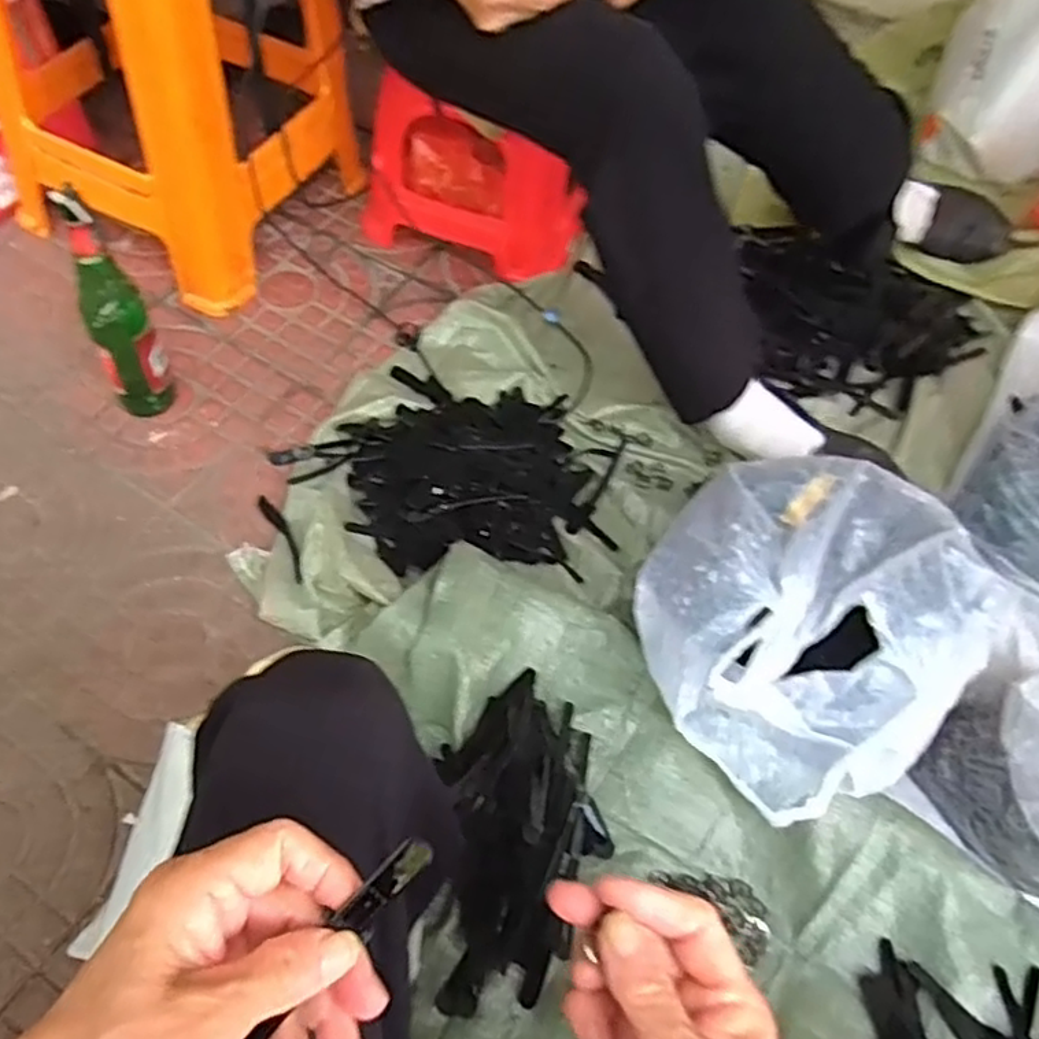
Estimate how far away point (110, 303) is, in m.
0.892
